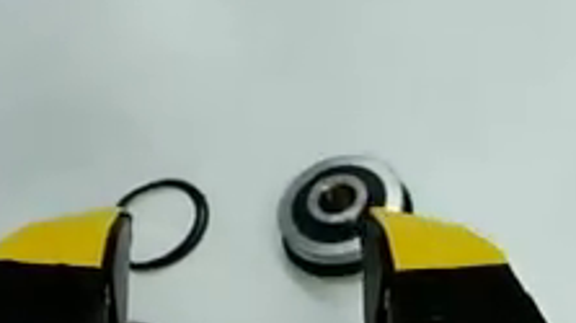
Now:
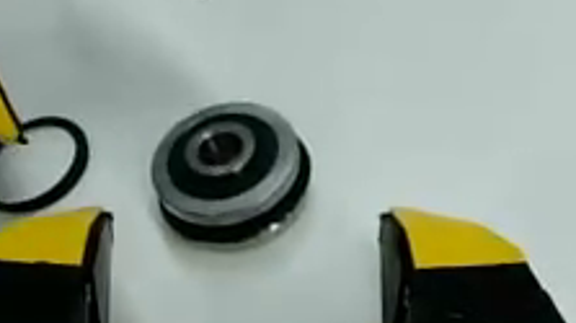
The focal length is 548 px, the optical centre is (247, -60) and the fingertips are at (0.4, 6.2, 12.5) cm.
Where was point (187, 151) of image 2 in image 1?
[308, 201]
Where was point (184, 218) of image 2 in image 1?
[314, 260]
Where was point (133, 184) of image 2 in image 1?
[257, 232]
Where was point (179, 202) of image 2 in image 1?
[305, 247]
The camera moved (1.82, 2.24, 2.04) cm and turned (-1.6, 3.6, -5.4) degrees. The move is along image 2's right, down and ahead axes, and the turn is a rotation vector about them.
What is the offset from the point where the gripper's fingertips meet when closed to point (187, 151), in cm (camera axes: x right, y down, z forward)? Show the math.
Match in image 1: (308, 201)
Lens distortion: too large to triangulate
Depth by eye ≈ 14.4 cm
Right of the camera ≈ -1.7 cm
Down from the camera ≈ 5.9 cm
Offset = (right, down, depth) − fingertips = (-1.7, 5.9, 14.4) − (0.4, 6.2, 12.5) = (-2.1, -0.3, 1.9) cm
Between the fingers? no
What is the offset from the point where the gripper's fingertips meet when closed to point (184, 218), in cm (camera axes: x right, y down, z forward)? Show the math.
Match in image 1: (314, 260)
Lens distortion: too large to triangulate
Depth by eye ≈ 13.2 cm
Right of the camera ≈ -1.7 cm
Down from the camera ≈ 7.4 cm
Offset = (right, down, depth) − fingertips = (-1.7, 7.4, 13.2) − (0.4, 6.2, 12.5) = (-2.1, 1.2, 0.7) cm
Between the fingers? maybe
